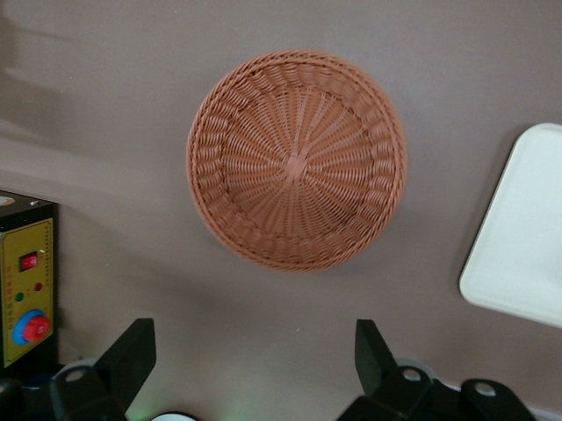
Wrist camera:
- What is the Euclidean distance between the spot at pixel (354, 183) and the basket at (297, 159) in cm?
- 8.9 cm
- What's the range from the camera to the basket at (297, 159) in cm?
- 48.9 cm
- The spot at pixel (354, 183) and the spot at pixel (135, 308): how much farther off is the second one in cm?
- 12.1 cm
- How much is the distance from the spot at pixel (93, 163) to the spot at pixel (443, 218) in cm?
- 55.1 cm
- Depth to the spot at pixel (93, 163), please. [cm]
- 55.0 cm
